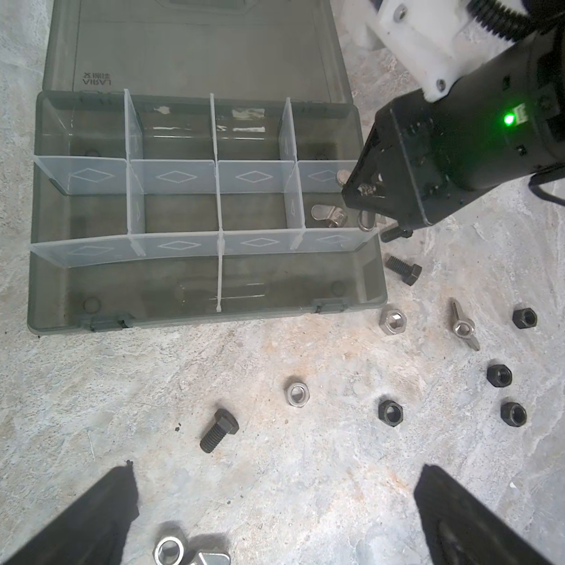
Q1. Compute the offset of the black bolt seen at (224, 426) from the fingertips (where they meet when closed) in the camera frame, x right, y down, z forward, in cm.
A1. (-4.5, 5.1, 17.9)

